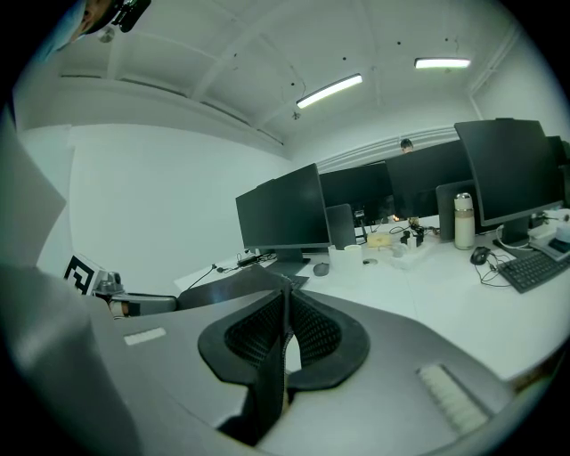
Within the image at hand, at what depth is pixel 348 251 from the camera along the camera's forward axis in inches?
17.18

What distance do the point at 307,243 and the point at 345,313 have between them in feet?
1.534

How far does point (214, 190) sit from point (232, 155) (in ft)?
2.699

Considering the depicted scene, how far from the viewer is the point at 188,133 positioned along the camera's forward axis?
1519 mm

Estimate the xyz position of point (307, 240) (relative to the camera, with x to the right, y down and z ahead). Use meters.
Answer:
(0.086, 0.057, 0.531)

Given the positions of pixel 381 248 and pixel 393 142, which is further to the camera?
pixel 393 142

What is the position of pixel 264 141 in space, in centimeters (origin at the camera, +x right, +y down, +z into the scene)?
(-53.1, -212.2, 301.5)

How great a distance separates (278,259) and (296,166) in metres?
3.472

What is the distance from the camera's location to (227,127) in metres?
2.152

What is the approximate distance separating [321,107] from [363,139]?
4.147 feet

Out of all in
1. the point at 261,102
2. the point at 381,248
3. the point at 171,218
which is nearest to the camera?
the point at 381,248

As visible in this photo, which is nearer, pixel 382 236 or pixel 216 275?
pixel 382 236

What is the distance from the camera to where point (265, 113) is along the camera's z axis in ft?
8.344

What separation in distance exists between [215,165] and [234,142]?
2.522ft

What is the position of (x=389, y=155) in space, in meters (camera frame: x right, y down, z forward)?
(2.234, -1.522, 2.277)

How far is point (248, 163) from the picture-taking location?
94.13 inches

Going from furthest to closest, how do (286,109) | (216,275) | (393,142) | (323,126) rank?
(323,126) > (286,109) > (393,142) > (216,275)

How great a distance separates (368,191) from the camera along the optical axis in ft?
2.502

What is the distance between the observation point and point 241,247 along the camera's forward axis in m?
1.961

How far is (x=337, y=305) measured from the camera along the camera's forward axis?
0.252 ft

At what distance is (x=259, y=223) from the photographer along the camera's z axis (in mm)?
688

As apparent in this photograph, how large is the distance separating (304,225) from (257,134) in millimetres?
3289

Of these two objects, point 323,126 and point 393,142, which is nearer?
point 393,142
